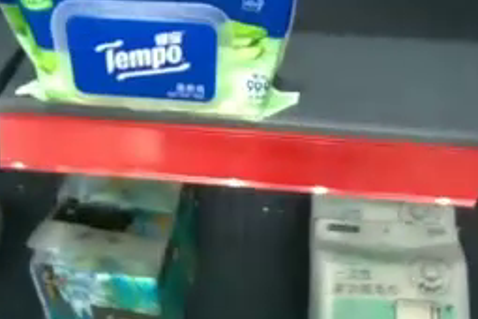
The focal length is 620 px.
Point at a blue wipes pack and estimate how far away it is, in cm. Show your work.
Location: (150, 29)
Endpoints: (10, 23), (289, 35)
Span in pixels = √((289 - 10)² + (35 - 23)²) = 279 px
True span ≈ 17.9 cm
Distance = focal length × true span / span in pixels = 620 × 17.9 / 279 = 39.8 cm
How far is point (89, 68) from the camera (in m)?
0.40
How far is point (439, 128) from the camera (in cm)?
41.4
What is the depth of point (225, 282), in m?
0.81
